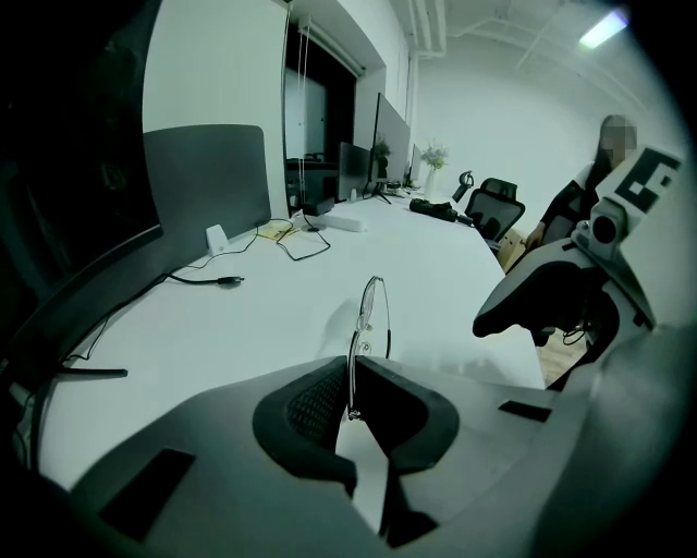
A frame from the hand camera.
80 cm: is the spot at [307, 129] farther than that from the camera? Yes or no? Yes
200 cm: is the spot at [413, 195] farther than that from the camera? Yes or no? No
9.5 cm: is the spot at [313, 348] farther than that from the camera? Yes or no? Yes
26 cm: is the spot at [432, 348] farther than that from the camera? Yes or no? No
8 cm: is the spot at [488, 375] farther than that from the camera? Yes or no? Yes
